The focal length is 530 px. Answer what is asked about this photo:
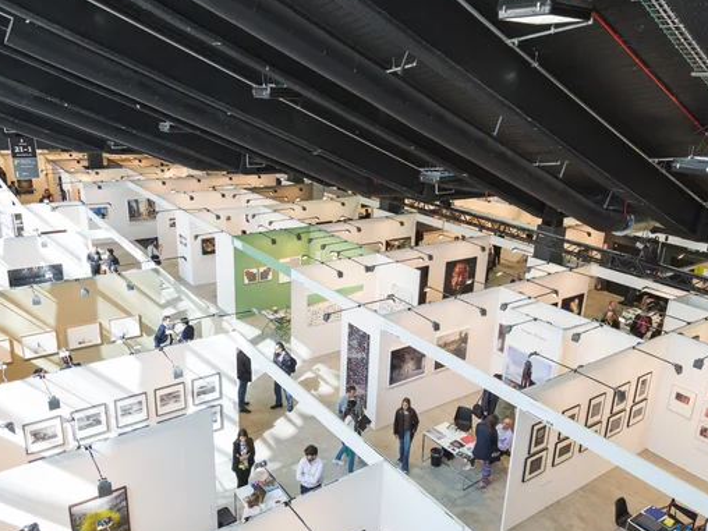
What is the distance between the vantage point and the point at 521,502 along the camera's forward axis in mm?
6486

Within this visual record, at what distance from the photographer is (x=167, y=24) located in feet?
23.4

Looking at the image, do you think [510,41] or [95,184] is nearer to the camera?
[510,41]

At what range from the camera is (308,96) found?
7.83 m

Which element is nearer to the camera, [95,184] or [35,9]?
[35,9]

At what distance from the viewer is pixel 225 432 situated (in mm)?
7559

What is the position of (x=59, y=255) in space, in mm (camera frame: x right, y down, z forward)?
(-6618, -218, 11878)

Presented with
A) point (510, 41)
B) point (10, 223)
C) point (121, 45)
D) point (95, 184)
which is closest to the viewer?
point (510, 41)

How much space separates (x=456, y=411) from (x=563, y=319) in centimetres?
231

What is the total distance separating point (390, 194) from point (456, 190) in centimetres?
183

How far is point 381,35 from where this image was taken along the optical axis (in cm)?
582

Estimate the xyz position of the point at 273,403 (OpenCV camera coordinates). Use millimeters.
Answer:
(-1356, 2336, 8898)

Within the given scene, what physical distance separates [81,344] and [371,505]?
657 centimetres

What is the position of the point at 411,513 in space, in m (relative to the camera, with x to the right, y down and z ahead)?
(0.50, 2.15, 4.53)

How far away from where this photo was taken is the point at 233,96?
9.21 metres

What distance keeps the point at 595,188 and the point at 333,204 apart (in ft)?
26.5

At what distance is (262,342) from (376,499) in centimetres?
672

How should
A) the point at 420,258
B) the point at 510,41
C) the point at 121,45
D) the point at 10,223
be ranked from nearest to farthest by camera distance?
1. the point at 510,41
2. the point at 121,45
3. the point at 420,258
4. the point at 10,223

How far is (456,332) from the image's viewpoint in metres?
8.92

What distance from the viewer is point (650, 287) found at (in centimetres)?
983

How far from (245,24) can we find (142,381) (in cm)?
452

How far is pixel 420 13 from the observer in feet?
15.8

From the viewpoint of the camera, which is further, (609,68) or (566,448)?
(566,448)
